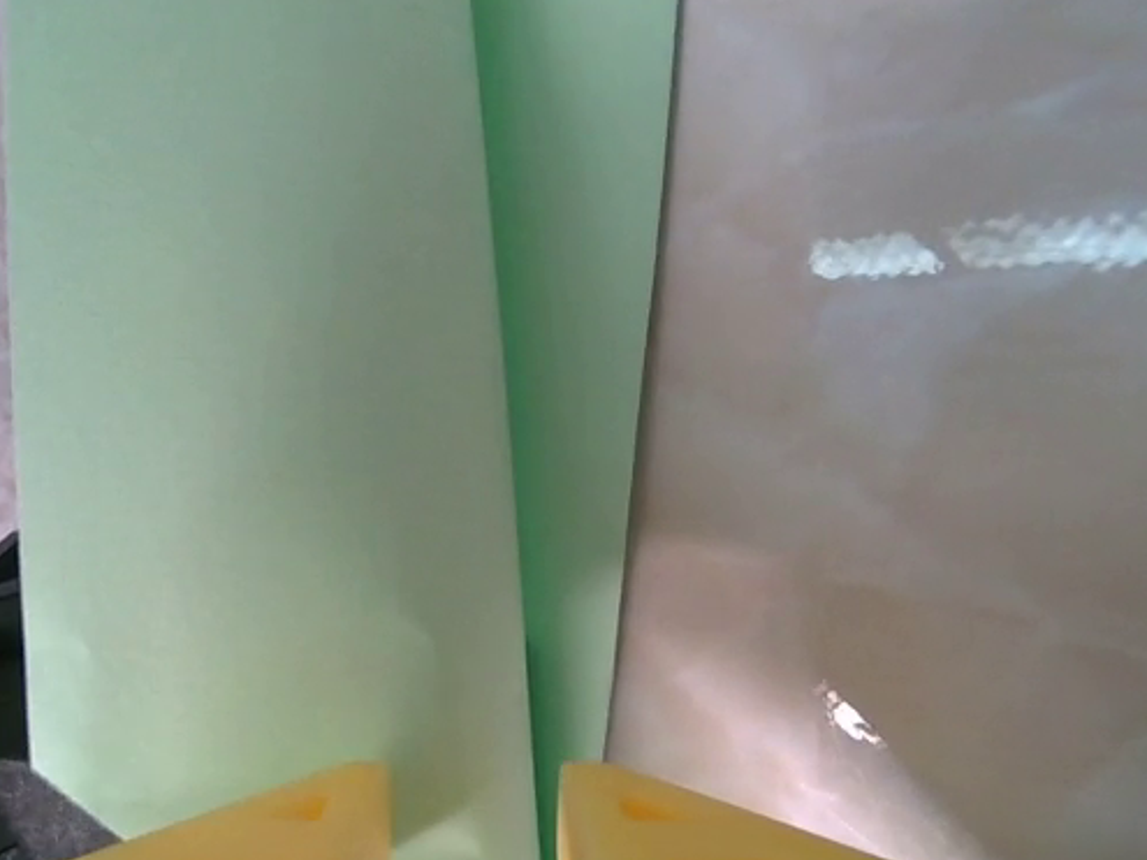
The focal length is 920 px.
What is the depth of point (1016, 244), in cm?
6.9
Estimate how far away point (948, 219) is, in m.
0.072
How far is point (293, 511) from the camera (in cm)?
8.9
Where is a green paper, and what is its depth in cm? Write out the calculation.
Location: (272, 594)
Endpoints: (19, 467), (505, 433)
Apparent size = √((505 − 19)² + (467 − 433)²) = 487 px
Real size ≈ 5.0 cm
Distance from the camera = focal length × real size / apparent size = 920 × 5.0 / 487 = 9.4 cm
